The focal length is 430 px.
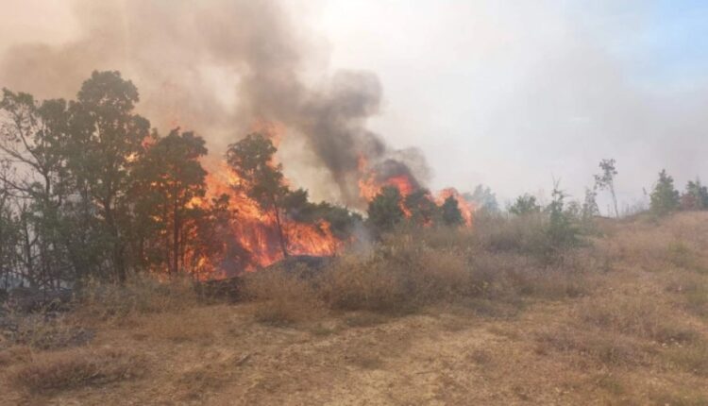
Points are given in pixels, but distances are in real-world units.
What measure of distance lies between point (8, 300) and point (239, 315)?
18.9 feet

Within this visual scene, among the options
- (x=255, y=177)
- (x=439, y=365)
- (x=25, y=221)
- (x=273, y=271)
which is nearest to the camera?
(x=439, y=365)

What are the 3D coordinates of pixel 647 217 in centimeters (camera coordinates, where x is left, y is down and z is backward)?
(-1994, 100, -2958)

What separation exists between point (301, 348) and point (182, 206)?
1362 centimetres

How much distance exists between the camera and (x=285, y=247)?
90.3 feet

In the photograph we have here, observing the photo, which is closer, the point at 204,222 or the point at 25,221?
the point at 25,221

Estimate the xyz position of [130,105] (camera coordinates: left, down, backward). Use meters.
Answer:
(8.89, -3.89, -17.31)

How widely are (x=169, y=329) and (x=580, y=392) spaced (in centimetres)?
575

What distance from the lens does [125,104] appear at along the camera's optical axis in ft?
56.3

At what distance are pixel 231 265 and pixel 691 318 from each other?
2165cm

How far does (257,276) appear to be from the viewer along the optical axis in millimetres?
9422

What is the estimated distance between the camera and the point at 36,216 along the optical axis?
14711 mm

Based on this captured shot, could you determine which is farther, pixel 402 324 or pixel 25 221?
pixel 25 221

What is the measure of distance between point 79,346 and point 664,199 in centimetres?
3730

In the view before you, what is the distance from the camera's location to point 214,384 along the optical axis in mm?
5137

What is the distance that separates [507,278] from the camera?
1011cm

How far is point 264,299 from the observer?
852cm

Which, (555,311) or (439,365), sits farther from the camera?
(555,311)

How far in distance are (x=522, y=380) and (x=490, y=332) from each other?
186 centimetres

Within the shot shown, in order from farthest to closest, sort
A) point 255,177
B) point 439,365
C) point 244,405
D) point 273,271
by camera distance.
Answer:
point 255,177, point 273,271, point 439,365, point 244,405

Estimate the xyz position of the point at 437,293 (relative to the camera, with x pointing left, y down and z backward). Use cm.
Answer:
(-173, 187, -902)

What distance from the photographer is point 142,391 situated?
496cm

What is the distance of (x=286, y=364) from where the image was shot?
5.79 meters
